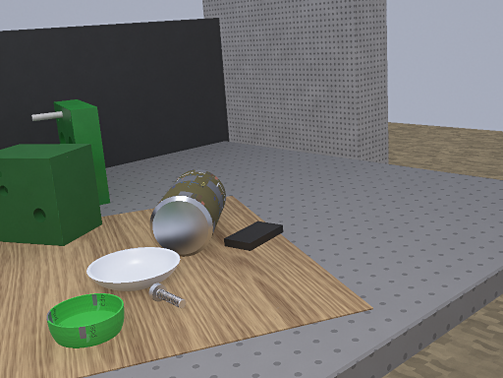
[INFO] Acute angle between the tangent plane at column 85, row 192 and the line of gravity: 0°
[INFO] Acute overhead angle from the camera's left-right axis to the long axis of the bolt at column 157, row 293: 47°
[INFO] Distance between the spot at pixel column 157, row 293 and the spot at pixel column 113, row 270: 9 cm
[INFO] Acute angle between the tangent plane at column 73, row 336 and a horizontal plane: 84°
